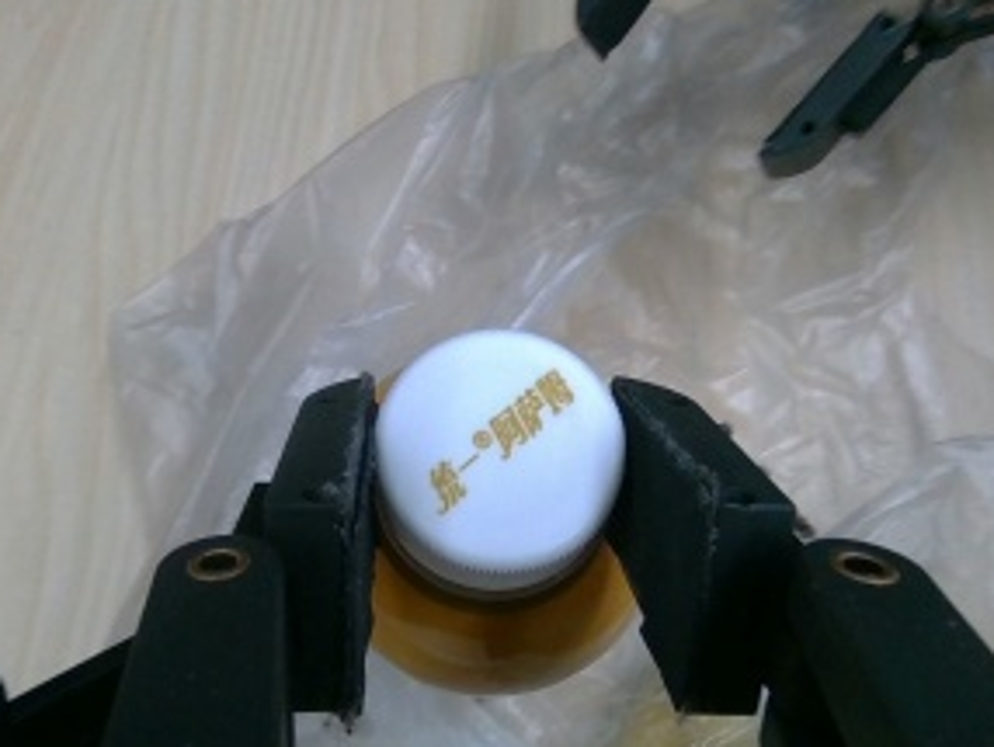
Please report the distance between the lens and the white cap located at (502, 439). about 9.2 cm
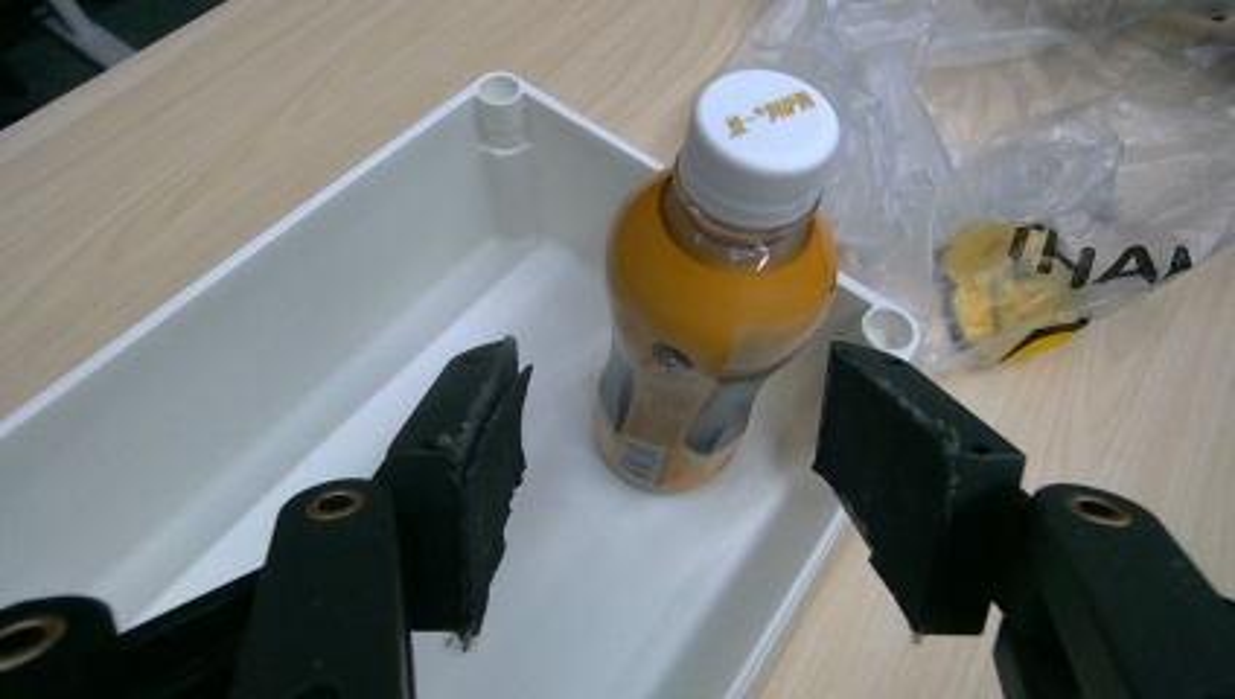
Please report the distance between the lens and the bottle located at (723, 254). about 13.6 cm
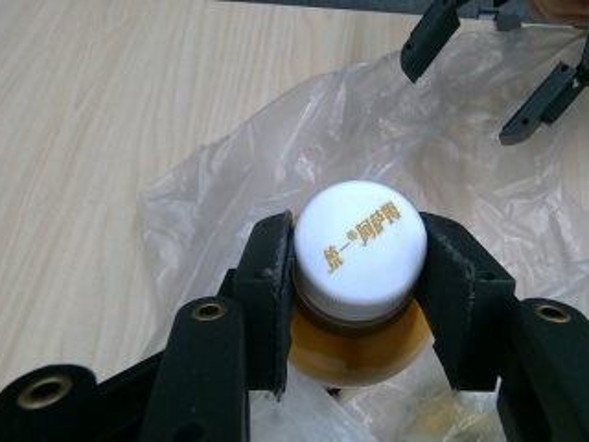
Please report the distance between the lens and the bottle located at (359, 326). about 9.0 cm
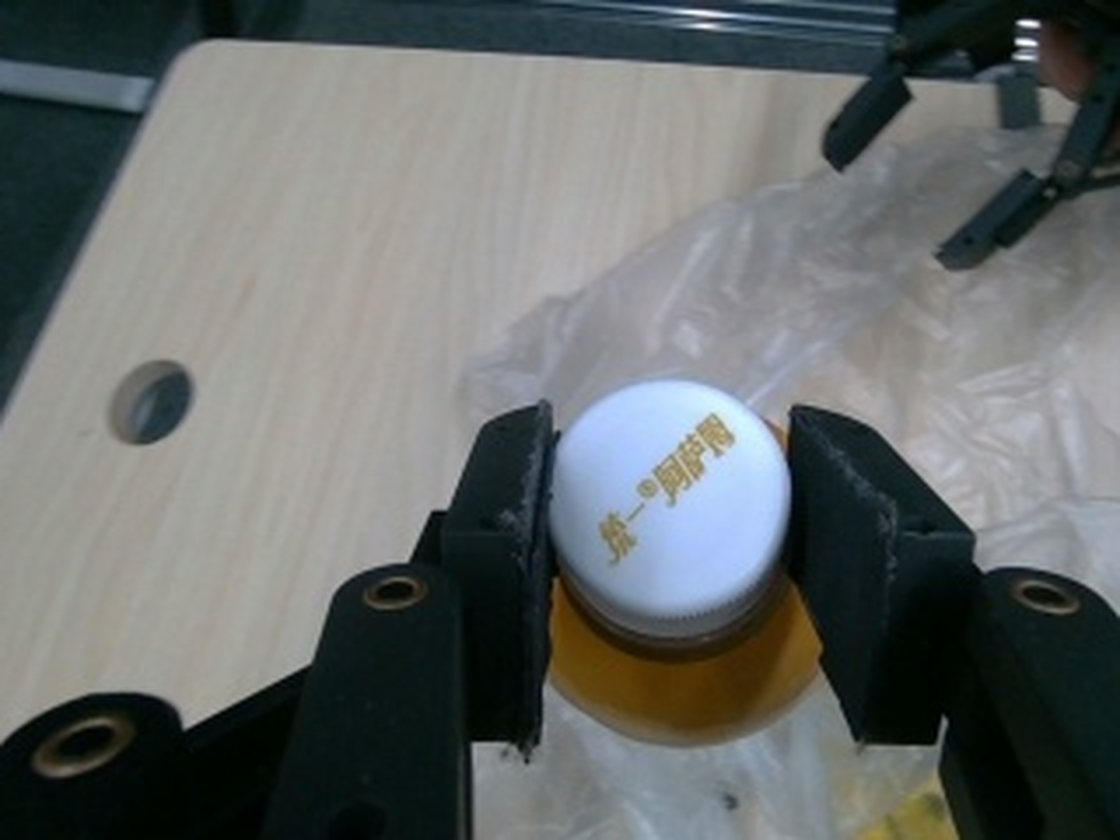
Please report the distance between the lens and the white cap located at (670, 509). about 9.1 cm
